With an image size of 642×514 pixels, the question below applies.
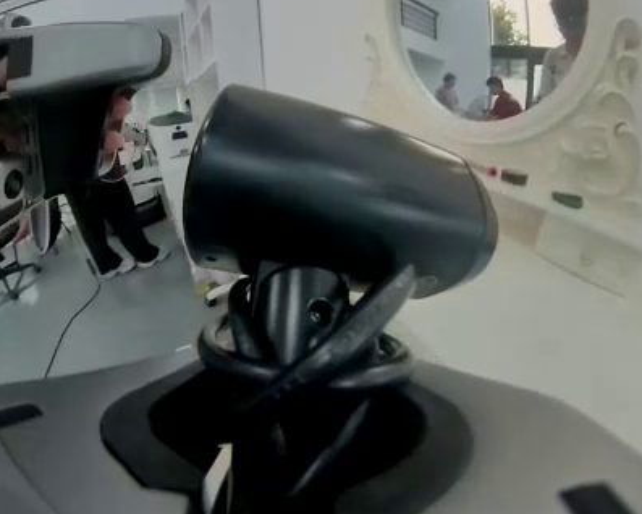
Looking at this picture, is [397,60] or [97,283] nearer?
[397,60]

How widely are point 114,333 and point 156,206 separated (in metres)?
1.626

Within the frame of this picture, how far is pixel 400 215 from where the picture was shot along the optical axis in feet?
0.296

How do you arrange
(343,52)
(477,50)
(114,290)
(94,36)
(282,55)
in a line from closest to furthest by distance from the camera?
(94,36), (477,50), (343,52), (282,55), (114,290)

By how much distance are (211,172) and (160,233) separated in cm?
241.5

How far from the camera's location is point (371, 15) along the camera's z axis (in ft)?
1.544

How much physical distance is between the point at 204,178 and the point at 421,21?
698 mm

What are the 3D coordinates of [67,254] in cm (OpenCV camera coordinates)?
(-242.4, 5.9, 163.2)

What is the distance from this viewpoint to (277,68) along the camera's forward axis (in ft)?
3.085

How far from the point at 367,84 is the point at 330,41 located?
0.234 metres

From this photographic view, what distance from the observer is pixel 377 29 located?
1.581 feet

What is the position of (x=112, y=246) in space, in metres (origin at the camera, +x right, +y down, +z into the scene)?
(-1.557, -0.038, 1.449)

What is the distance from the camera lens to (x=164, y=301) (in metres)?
1.312

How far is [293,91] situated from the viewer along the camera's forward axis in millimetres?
912

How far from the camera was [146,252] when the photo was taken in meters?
1.583

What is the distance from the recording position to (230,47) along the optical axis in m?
0.889

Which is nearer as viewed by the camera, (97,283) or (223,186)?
(223,186)

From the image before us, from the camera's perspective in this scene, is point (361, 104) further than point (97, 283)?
No

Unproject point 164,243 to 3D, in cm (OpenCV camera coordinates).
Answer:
(-134.6, -9.2, 184.5)

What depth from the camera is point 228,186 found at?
7.4cm

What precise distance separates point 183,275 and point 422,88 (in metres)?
1.665

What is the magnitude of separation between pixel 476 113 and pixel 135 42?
0.615 metres

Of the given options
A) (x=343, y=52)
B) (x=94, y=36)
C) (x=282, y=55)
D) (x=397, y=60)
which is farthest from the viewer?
(x=282, y=55)
